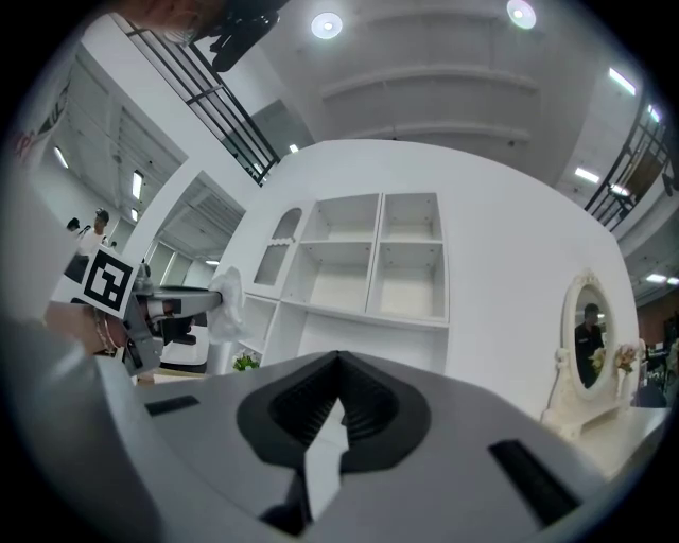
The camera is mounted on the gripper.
The spot at <203, 195> lies at roughly 172.7 cm from the camera.
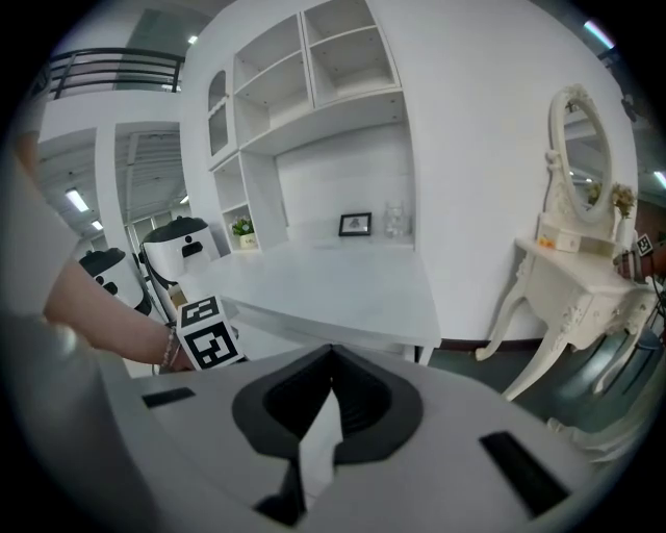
The spot at <347, 218> lies at roughly 73.7 cm from the camera.
